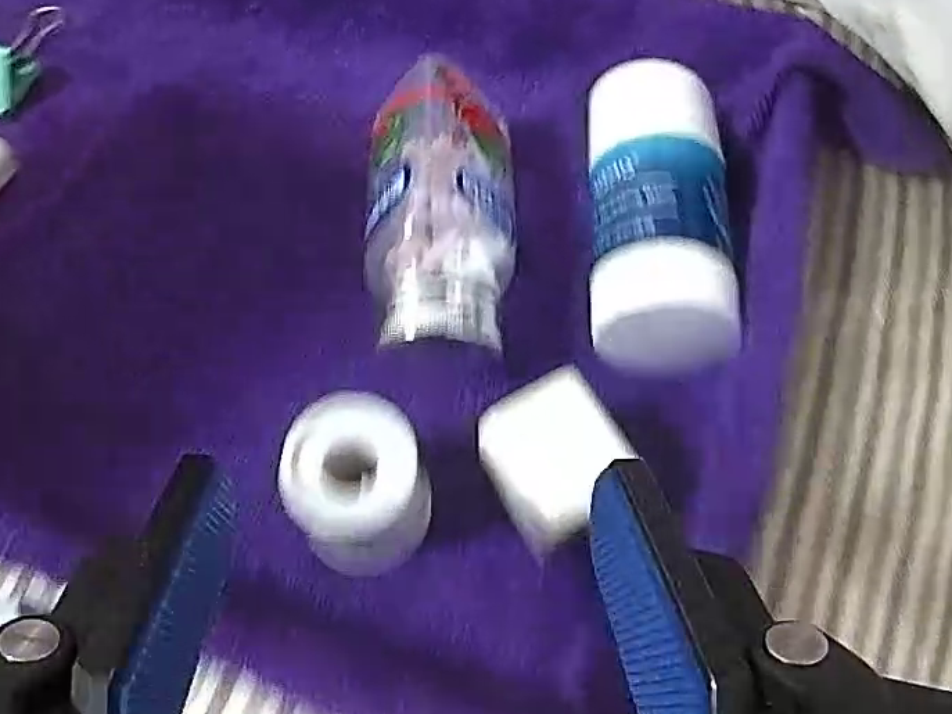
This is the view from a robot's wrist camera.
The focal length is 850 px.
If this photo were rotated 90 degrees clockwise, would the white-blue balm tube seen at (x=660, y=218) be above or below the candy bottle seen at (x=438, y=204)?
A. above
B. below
B
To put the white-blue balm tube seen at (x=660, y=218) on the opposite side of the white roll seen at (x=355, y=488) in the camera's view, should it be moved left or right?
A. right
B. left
B
